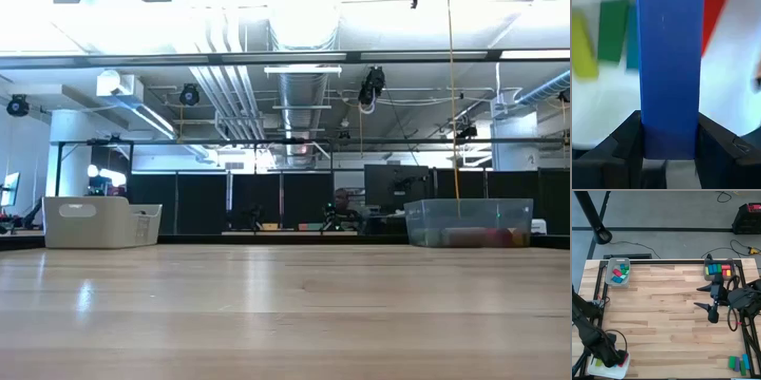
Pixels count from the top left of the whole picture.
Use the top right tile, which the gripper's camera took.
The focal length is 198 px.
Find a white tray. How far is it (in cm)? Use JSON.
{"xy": [757, 107], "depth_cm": 18.5}
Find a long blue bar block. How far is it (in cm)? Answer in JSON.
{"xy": [670, 64], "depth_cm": 7.9}
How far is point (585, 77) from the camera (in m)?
0.232
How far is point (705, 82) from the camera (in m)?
0.254
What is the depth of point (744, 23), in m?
0.208
